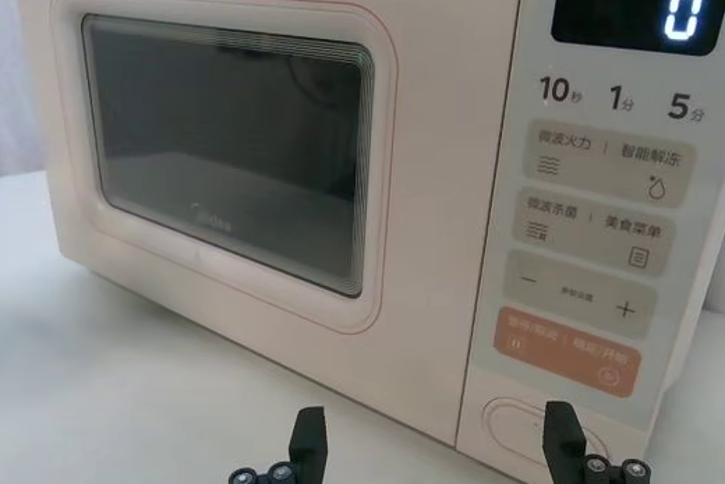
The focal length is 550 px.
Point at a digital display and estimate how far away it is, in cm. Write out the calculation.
Position in the image: (655, 11)
Edges: (555, 3), (722, 15)
Size in pixels = √((722 − 555)² + (15 − 3)²) = 167 px
Physical size ≈ 5.3 cm
Distance = focal length × physical size / size in pixels = 550 × 5.3 / 167 = 17.5 cm
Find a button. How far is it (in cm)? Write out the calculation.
Position in the image: (612, 304)
Edges: (505, 274), (652, 315)
Size in pixels = √((652 − 505)² + (315 − 274)²) = 153 px
Physical size ≈ 5.9 cm
Distance = focal length × physical size / size in pixels = 550 × 5.9 / 153 = 21.2 cm
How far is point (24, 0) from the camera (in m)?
0.36
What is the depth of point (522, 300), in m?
0.23
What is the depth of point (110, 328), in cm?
38.1
